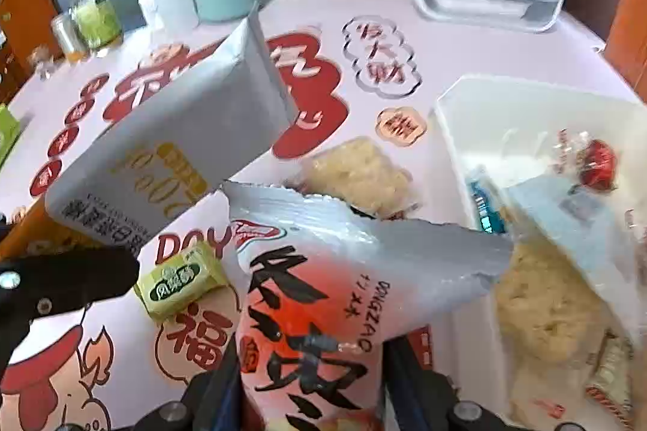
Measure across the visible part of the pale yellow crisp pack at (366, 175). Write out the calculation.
Physical size ≈ 9.4 cm
Opposite edges: (312, 156), (418, 194)
Size in pixels = √((418 − 312)² + (194 − 156)²) = 113 px
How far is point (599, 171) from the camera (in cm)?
25.6
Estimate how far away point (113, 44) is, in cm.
54.0
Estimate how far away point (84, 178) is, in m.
0.079
